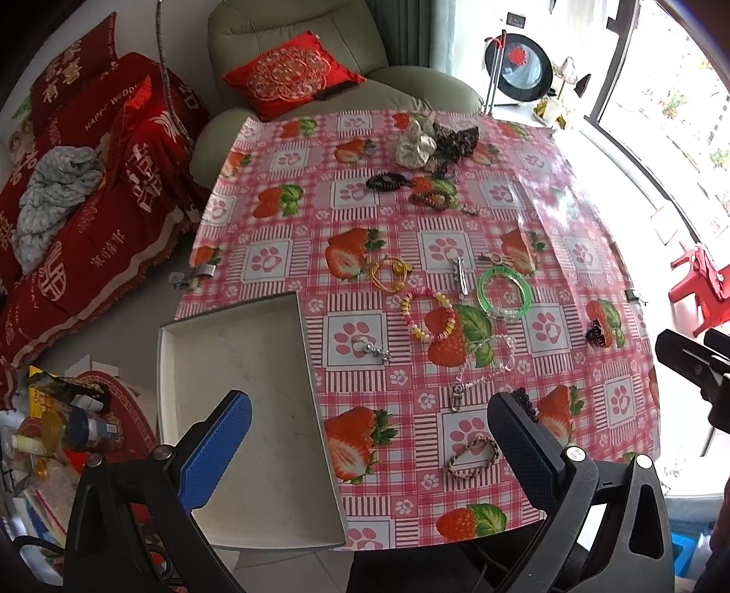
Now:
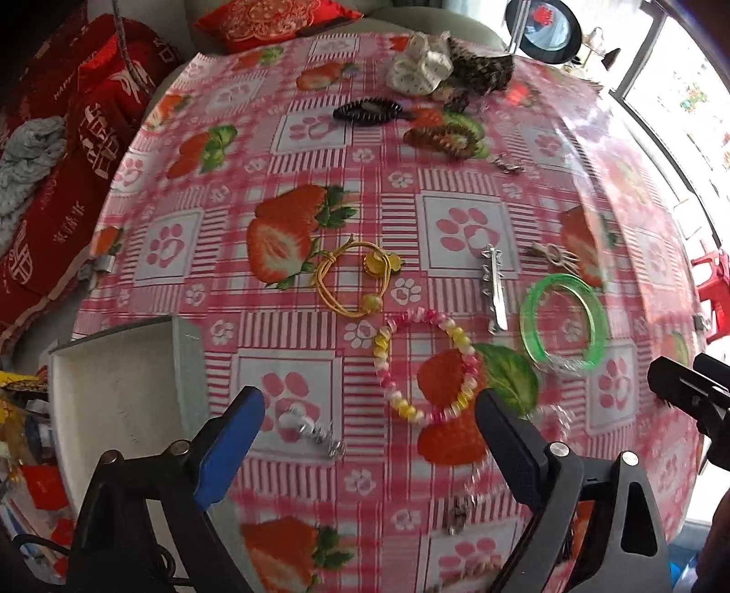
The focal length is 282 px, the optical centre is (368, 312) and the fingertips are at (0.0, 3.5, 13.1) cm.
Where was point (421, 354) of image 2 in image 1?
[425, 310]
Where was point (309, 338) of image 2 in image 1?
[368, 304]
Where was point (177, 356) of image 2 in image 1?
[300, 316]
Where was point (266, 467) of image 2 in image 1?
[344, 375]
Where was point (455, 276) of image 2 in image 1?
[440, 272]
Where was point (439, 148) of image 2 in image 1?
[429, 204]
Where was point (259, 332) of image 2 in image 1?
[340, 303]
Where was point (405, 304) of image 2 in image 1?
[415, 286]
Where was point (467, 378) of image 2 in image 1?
[450, 320]
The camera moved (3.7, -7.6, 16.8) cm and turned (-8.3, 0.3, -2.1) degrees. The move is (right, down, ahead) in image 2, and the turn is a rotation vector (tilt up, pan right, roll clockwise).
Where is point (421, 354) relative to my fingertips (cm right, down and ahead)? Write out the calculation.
Same point in image 1: (425, 310)
Lens distortion: small
With the camera's turn undone = (425, 310) rotated by (8.3, -0.3, 2.1) degrees = (425, 271)
Disparity in y = 271 - 354 = -83 px
Pixels from centre = 271 - 312 = -41 px
Depth = (focal length · move down - pixels from centre · move ahead) / disparity = (282 · (-7.6) - (-41) · 16.8) / (-83) = (-2143.2 - (-688.8)) / (-83) = -1454.4 / (-83) = 17.5 cm
Right of the camera = (x - centre x) · depth / focal length = (421 - 368) · 17.5 / 282 = 3.3 cm
Down from the camera = (y - centre y) · depth / focal length = (354 - 312) · 17.5 / 282 = 2.6 cm
Offset = (right, down, depth) - fingertips = (3.3, 2.6, 17.5) - (0.0, 3.5, 13.1) = (3.3, -0.9, 4.4) cm
If I closed now, would that point be between the fingertips? no
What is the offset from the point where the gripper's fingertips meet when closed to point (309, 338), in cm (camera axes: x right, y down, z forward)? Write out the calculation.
Same point in image 1: (368, 304)
Lens distortion: small
With the camera's turn undone = (368, 304) rotated by (8.3, -0.3, 2.1) degrees = (368, 263)
Disparity in y = 263 - 338 = -75 px
Pixels from centre = 263 - 312 = -49 px
Depth = (focal length · move down - pixels from centre · move ahead) / disparity = (282 · (-7.6) - (-49) · 16.8) / (-75) = (-2143.2 - (-823.2)) / (-75) = -1320 / (-75) = 17.6 cm
Right of the camera = (x - centre x) · depth / focal length = (309 - 368) · 17.6 / 282 = -3.7 cm
Down from the camera = (y - centre y) · depth / focal length = (338 - 312) · 17.6 / 282 = 1.6 cm
Offset = (right, down, depth) - fingertips = (-3.7, 1.6, 17.6) - (0.0, 3.5, 13.1) = (-3.7, -1.9, 4.5) cm
If I closed now, would that point be between the fingertips? no
